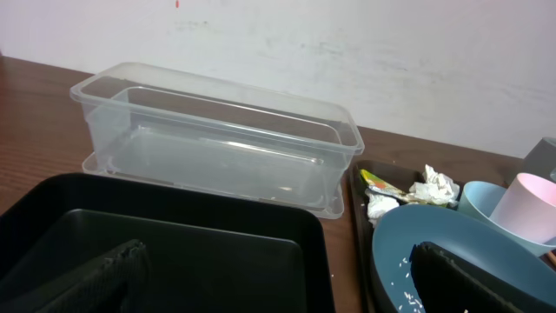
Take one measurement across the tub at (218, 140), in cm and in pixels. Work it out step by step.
Actual size ≈ 29.3 cm
Edge pixels: (84, 112), (349, 163)
Size in pixels = √((349 − 84)² + (163 − 112)²) = 270 px
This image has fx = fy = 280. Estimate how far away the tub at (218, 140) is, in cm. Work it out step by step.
Distance = focal length × actual size / size in pixels = 280 × 29.3 / 270 = 30.4 cm
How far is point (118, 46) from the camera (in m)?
0.557
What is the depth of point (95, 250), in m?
0.254
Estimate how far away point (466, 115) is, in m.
0.622
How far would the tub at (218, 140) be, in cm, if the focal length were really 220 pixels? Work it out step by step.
Distance = focal length × actual size / size in pixels = 220 × 29.3 / 270 = 23.9 cm
